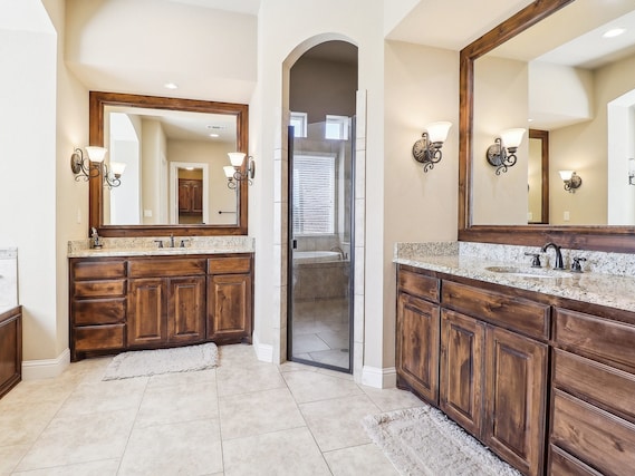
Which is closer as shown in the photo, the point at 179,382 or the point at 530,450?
the point at 530,450

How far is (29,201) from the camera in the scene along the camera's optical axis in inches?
104

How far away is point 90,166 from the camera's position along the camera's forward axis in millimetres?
3307

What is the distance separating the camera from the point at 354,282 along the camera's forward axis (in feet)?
8.86

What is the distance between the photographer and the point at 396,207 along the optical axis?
2.58 meters

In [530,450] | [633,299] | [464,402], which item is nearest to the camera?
[633,299]

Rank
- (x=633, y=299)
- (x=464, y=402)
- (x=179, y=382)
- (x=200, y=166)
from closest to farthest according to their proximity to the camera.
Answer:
(x=633, y=299) < (x=464, y=402) < (x=179, y=382) < (x=200, y=166)

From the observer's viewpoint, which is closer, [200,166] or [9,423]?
[9,423]

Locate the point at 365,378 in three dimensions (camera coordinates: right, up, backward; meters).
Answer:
(0.35, -1.03, -2.63)

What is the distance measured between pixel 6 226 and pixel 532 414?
3506 millimetres

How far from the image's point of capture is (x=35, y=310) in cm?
270

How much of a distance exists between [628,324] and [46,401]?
10.4ft

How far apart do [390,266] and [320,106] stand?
243cm

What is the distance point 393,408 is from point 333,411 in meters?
0.39

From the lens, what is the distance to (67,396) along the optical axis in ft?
7.95

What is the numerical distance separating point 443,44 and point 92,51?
111 inches

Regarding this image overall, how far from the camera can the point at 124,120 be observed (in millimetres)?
3585

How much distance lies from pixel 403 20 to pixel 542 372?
216 cm

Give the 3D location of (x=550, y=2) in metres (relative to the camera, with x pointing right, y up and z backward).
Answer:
(1.33, 1.35, -2.06)

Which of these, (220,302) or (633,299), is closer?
(633,299)

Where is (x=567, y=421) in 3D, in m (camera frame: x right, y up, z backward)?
(0.96, -0.71, -1.39)

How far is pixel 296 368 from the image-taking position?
2.92m

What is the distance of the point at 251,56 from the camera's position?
330 centimetres
